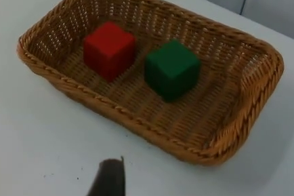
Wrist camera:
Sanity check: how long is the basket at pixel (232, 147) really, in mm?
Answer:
293 mm
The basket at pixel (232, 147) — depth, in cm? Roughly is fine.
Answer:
42 cm
